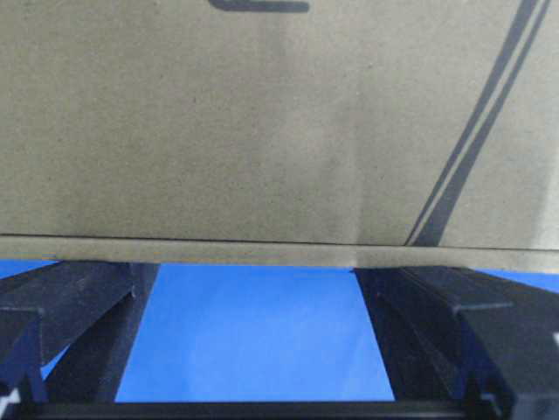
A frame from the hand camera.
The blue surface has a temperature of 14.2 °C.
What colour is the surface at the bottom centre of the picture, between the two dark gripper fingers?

Bright blue

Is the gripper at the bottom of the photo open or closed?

Open

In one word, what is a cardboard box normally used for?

Storage

What's the camera's distance to the spot at (395, 143), in millimetres?

108 mm

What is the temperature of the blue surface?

14.2 °C

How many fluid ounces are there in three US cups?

There are 24 US fluid ounces in three US cups.

